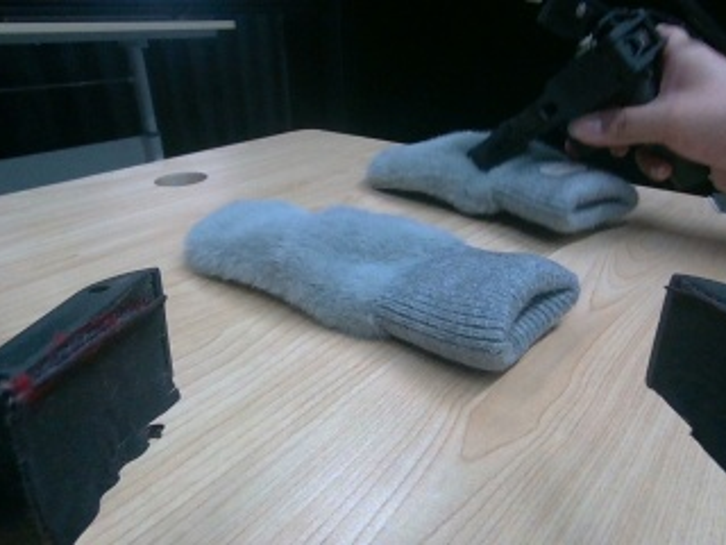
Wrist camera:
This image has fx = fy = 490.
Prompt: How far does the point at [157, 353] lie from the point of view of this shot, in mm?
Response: 86

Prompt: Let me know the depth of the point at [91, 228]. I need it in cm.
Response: 37.0

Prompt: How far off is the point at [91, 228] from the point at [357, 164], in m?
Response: 0.261

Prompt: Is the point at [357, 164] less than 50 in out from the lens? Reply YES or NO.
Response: YES.

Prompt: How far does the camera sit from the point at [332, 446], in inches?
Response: 6.9

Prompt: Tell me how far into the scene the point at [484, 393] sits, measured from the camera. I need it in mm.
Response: 198

